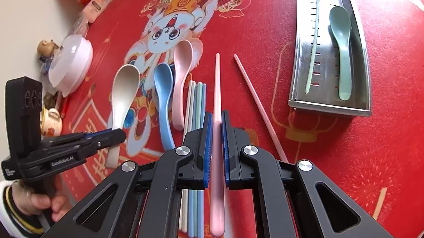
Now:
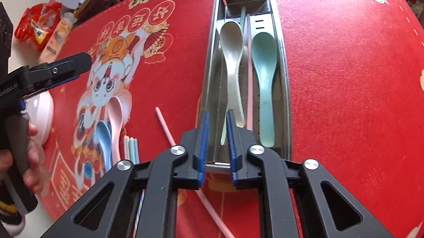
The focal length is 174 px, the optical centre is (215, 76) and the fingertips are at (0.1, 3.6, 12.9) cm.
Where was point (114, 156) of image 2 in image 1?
[176, 99]
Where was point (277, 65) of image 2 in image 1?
[351, 35]
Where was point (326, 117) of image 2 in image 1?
[385, 84]
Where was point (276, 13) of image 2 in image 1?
out of view
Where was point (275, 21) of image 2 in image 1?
[351, 0]
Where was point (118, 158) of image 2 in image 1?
[180, 101]
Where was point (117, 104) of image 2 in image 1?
[187, 48]
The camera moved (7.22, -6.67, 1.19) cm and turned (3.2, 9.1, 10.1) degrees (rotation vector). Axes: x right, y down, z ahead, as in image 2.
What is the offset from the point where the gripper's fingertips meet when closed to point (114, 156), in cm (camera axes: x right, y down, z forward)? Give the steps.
Same point in image 1: (176, 99)
Lens distortion: too large to triangulate
Depth ≈ 21.6 cm
Right of the camera ≈ -15.7 cm
Down from the camera ≈ 12.5 cm
Offset = (right, down, depth) − fingertips = (-15.7, 12.5, 21.6) − (0.1, 3.6, 12.9) = (-15.8, 8.9, 8.7) cm
Between the fingers? no
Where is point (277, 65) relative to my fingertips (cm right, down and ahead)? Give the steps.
Same point in image 1: (351, 35)
Lens distortion: too large to triangulate
Depth ≈ 20.6 cm
Right of the camera ≈ 7.7 cm
Down from the camera ≈ -1.3 cm
Offset = (right, down, depth) − fingertips = (7.7, -1.3, 20.6) − (0.1, 3.6, 12.9) = (7.6, -4.9, 7.7) cm
Between the fingers? no
